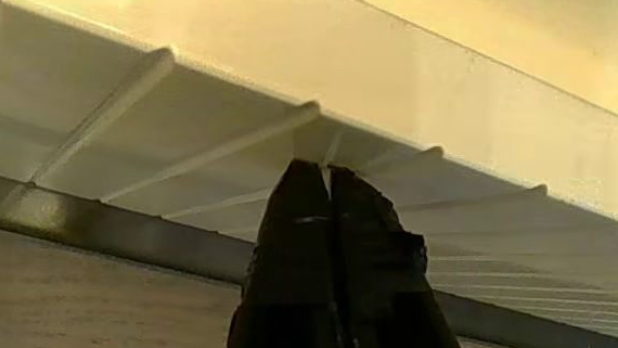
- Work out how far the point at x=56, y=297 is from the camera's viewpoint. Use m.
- roughly 0.476 meters
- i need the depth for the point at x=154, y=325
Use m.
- roughly 0.505 meters
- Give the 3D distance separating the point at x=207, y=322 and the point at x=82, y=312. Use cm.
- roughly 9.4 centimeters
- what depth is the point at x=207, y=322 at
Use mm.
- roughly 524 millimeters
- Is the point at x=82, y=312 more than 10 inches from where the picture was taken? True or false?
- true
